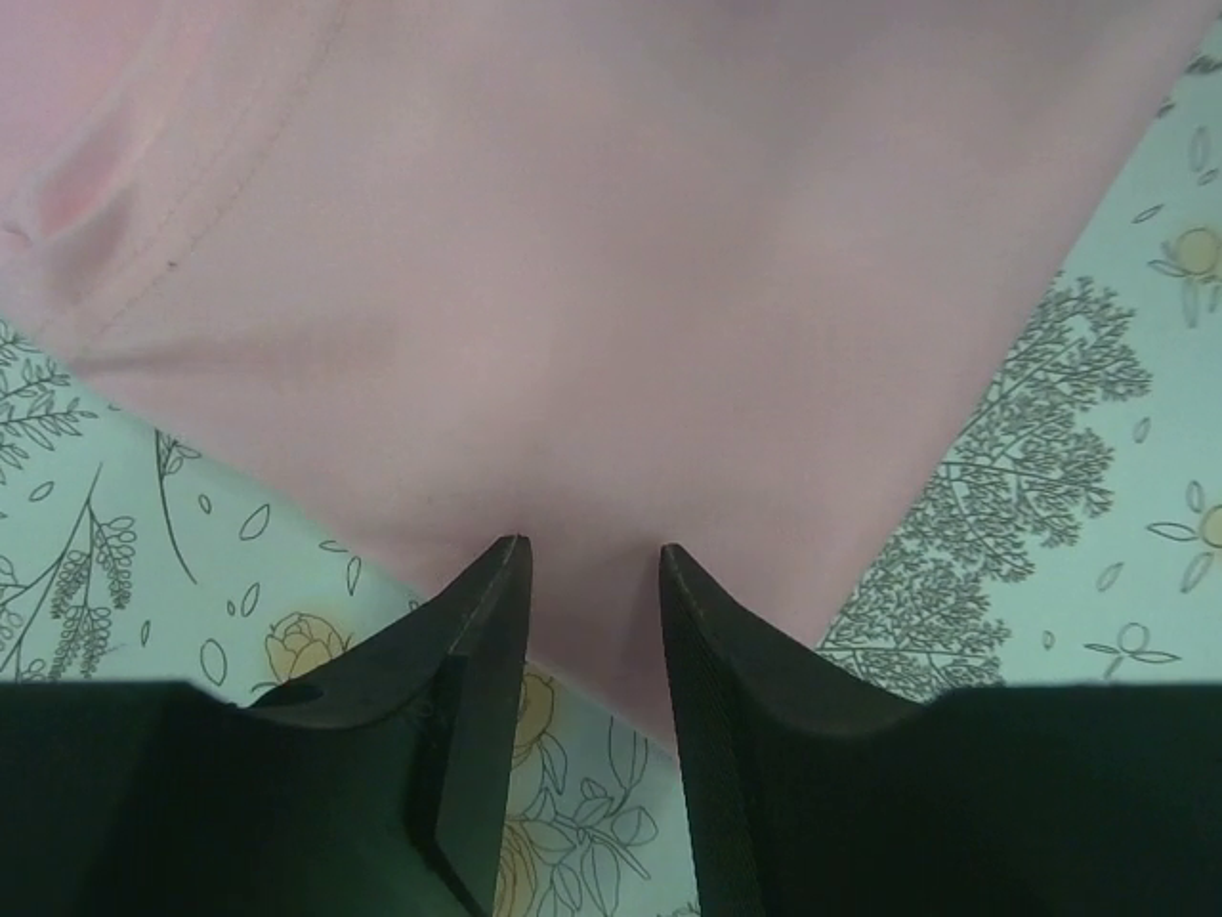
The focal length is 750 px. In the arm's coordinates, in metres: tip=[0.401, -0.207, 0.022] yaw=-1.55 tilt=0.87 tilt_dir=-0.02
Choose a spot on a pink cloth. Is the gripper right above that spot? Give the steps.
Pink cloth: pixel (613, 277)
Where the gripper would land: (587, 550)
Error right in the image: about 0.005 m
Error up in the image: about 0.056 m
Image right, in the arm's axes = (cos(yaw), sin(yaw)) = (cos(-1.55), sin(-1.55)) = (0.021, -1.000)
Image up, in the arm's axes = (-sin(yaw), cos(yaw)) = (1.000, 0.021)
Move = error right * image right + error up * image up = 0.005 * (0.021, -1.000) + 0.056 * (1.000, 0.021) = (0.056, -0.004) m
Target = tip + move = (0.401, -0.207) + (0.056, -0.004) = (0.457, -0.211) m
Length of the move = sqrt(0.056^2 + (-0.004)^2) = 0.056 m
Lined up (within 0.02 m)? 0.056 >= 0.02, so no
